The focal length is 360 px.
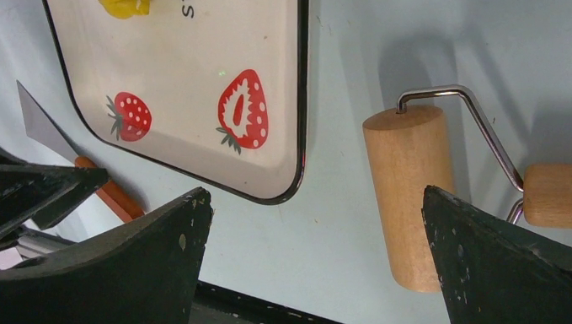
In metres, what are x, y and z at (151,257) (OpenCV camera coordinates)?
(-0.036, 0.025, 0.100)

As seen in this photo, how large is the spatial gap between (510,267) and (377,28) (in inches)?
5.51

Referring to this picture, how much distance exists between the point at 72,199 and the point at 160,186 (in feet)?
0.250

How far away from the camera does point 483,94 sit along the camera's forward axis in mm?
167

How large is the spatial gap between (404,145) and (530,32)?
0.238 feet

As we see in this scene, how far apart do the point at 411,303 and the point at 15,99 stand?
1.714 ft

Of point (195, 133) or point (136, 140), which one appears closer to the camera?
point (195, 133)

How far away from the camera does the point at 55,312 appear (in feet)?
0.215

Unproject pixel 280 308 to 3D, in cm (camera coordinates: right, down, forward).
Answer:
(-0.5, 13.9, 35.1)

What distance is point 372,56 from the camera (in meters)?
0.191

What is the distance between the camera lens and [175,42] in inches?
10.74

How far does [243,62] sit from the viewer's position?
0.243m

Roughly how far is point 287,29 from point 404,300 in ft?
0.649

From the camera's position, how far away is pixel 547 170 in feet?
0.502

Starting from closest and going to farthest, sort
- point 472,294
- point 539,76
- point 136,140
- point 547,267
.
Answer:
1. point 547,267
2. point 472,294
3. point 539,76
4. point 136,140

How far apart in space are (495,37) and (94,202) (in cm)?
47.5

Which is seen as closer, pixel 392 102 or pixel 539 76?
pixel 539 76

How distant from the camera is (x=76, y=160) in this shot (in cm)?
43.4

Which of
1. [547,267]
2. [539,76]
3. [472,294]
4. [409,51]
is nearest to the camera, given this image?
[547,267]

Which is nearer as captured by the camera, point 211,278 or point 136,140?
point 136,140

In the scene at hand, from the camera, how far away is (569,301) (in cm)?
5.9

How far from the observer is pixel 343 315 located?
0.295 m

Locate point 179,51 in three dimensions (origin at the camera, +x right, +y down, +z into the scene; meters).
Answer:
(-0.079, -0.082, 0.274)
